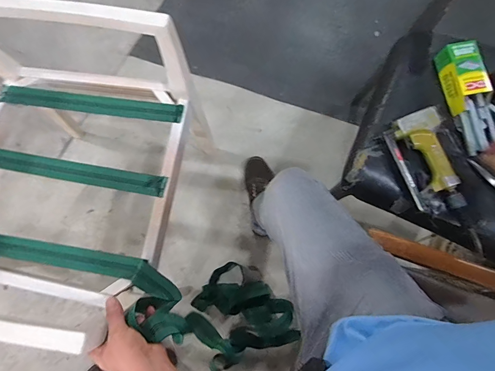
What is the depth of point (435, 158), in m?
0.634
